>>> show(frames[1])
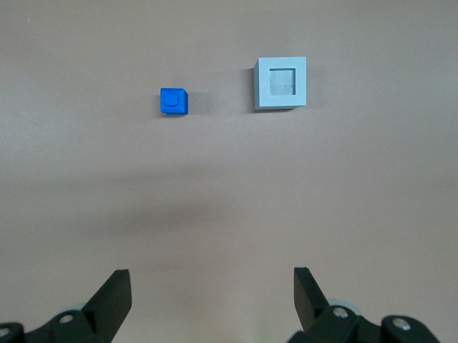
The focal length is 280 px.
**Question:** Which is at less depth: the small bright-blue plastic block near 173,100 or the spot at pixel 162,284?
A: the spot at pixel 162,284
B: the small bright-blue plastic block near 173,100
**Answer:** B: the small bright-blue plastic block near 173,100

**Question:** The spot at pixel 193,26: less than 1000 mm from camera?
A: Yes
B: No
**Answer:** A: Yes

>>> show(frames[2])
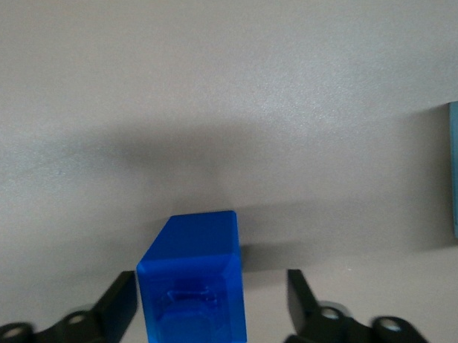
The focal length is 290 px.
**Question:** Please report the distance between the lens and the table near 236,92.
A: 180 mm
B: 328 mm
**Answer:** A: 180 mm

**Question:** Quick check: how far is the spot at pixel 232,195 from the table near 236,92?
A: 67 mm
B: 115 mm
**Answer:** A: 67 mm

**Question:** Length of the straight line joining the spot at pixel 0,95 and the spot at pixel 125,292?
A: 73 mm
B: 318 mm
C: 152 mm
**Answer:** C: 152 mm

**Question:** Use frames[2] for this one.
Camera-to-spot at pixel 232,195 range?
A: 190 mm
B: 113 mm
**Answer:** A: 190 mm

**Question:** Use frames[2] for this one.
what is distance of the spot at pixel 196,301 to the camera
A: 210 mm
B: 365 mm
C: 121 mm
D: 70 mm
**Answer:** C: 121 mm

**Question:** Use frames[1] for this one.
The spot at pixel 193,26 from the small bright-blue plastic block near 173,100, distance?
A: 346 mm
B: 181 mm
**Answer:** B: 181 mm

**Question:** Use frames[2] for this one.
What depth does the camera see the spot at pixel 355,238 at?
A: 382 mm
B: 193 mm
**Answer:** B: 193 mm

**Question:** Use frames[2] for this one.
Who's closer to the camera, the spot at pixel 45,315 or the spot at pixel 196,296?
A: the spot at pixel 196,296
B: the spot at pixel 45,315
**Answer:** A: the spot at pixel 196,296

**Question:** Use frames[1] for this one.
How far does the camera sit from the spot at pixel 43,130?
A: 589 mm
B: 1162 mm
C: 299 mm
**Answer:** A: 589 mm

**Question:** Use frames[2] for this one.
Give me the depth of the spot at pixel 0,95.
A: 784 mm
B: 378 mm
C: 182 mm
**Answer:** C: 182 mm

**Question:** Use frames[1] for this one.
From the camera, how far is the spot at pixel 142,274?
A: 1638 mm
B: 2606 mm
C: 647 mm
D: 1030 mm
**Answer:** C: 647 mm

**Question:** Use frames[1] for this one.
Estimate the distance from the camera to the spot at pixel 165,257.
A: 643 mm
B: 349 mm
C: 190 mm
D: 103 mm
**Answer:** A: 643 mm

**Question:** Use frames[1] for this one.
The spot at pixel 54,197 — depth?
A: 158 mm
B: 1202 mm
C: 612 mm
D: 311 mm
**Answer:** C: 612 mm

